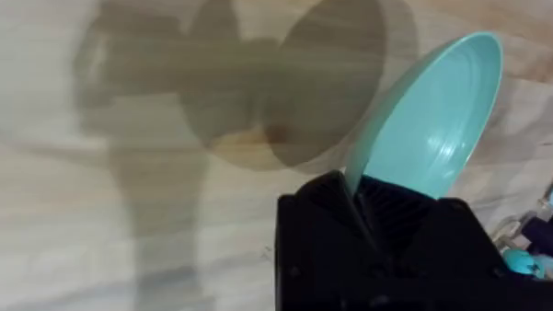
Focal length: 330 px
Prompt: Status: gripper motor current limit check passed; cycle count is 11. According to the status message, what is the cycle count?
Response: The cycle count is 11.

Prompt: Which one's nearer, the plate at <436, 122> or the spot at pixel <36, 77>?
Response: The spot at pixel <36, 77>, I think.

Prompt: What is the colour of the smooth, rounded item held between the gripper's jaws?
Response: The item held by the gripper is light teal.

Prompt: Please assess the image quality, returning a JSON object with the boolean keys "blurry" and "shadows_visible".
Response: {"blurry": true, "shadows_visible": true}

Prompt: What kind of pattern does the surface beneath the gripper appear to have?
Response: Streaky, wood-like grain

Prompt: Kindly provide the distance between the spot at pixel <178, 41> and the plate at <436, 122>. Answer in centimetres. Round it.
Response: Around 19 cm, point to point.

